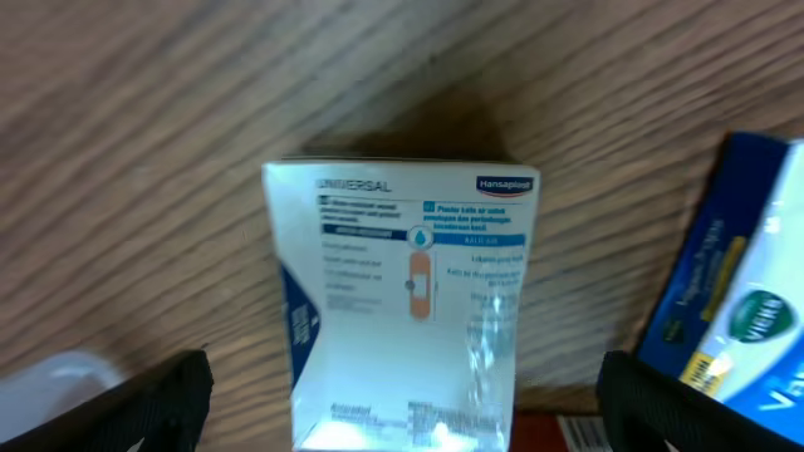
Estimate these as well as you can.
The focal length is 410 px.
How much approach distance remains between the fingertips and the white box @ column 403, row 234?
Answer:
3.9cm.
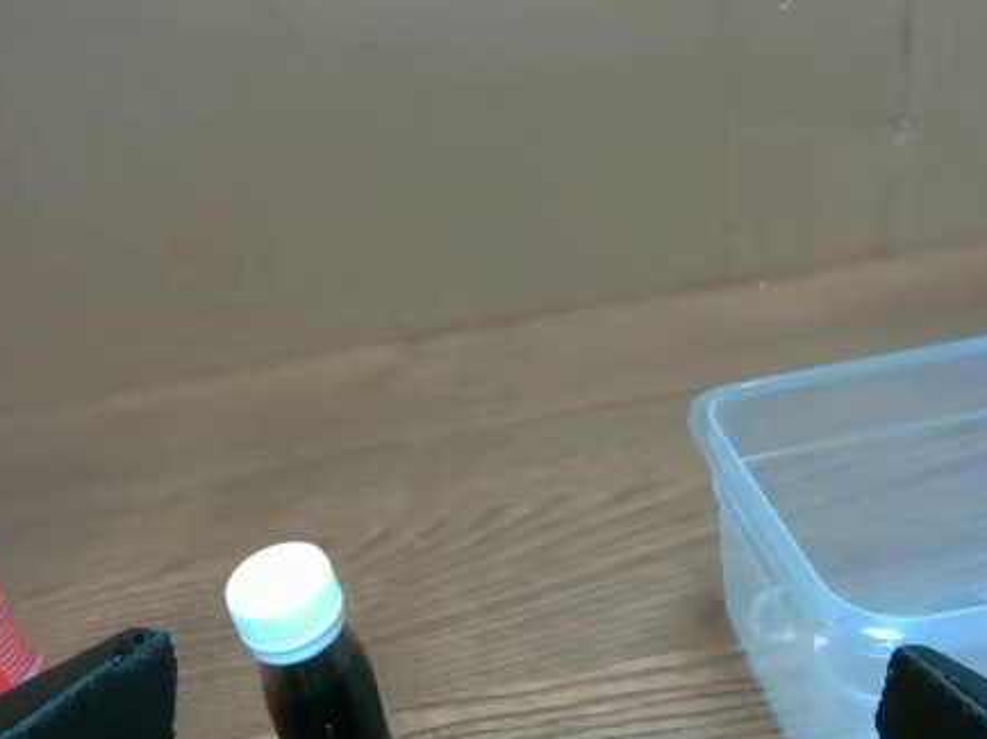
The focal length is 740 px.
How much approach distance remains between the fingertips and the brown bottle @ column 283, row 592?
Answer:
8.9cm.
